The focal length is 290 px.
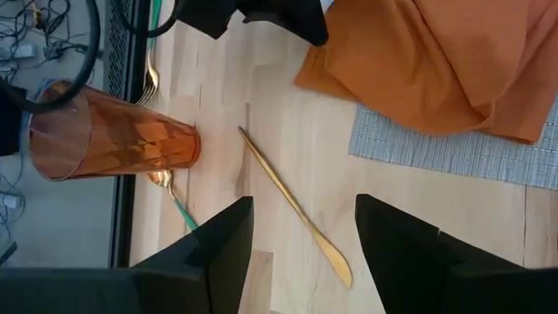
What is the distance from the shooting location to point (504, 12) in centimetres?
23.4

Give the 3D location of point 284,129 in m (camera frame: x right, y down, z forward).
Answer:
(0.006, -0.031, 0.335)

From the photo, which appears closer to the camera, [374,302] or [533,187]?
[533,187]

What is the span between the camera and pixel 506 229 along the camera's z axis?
0.248 metres

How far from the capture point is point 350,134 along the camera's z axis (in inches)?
12.03

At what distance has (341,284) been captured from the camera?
11.80 inches

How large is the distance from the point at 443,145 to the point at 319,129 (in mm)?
122

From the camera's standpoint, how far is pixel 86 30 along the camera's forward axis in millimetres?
1753

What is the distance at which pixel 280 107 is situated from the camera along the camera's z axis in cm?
33.9

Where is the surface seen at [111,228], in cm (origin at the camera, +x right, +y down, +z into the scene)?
(-24.4, 10.4, 41.4)

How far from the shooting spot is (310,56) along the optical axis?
1.063 feet

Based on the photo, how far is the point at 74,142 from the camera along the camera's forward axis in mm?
262

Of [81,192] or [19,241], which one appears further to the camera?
[19,241]

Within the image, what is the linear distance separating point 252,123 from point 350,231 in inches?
6.63

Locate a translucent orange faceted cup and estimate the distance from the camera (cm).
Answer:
[110,141], 25.9 cm

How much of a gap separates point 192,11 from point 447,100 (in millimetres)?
228

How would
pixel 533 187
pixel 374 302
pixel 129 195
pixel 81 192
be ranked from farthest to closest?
pixel 81 192
pixel 129 195
pixel 374 302
pixel 533 187

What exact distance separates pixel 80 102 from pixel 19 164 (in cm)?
232.8
